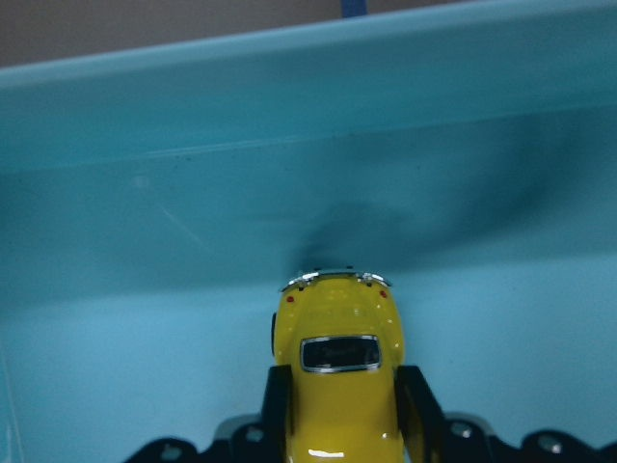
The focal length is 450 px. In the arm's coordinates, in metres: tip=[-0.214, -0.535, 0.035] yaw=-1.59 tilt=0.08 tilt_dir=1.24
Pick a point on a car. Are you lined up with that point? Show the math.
Car: pixel (337, 332)
Where the gripper would land: (344, 396)
Offset right in the image ≈ -0.001 m
Offset up in the image ≈ 0.025 m
Image right, in the arm's axes = (cos(yaw), sin(yaw)) = (cos(-1.59), sin(-1.59)) = (-0.019, -1.000)
Image up, in the arm's axes = (-sin(yaw), cos(yaw)) = (1.000, -0.019)
Move = offset right · image right + offset up · image up = -0.001 · (-0.019, -1.000) + 0.025 · (1.000, -0.019) = (0.025, 0.001) m
Target = tip + move = (-0.214, -0.535) + (0.025, 0.001) = (-0.189, -0.534) m
Distance to move = √(0.025² + 0.001²) = 0.025 m
Lined up (within 0.02 m)? 0.025 ≥ 0.02, so no
